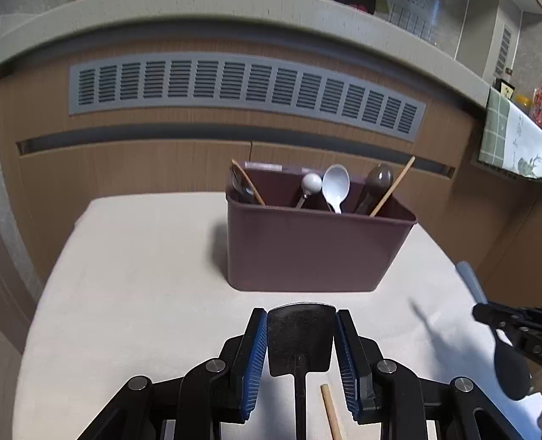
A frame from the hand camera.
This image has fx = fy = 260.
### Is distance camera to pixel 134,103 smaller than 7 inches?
no

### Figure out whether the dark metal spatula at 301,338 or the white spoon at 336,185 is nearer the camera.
the dark metal spatula

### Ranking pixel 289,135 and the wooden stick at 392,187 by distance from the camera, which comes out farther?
pixel 289,135

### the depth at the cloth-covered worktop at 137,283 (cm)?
25.0 centimeters

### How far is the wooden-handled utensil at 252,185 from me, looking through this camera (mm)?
262 millimeters

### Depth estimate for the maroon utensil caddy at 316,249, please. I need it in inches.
9.4 inches

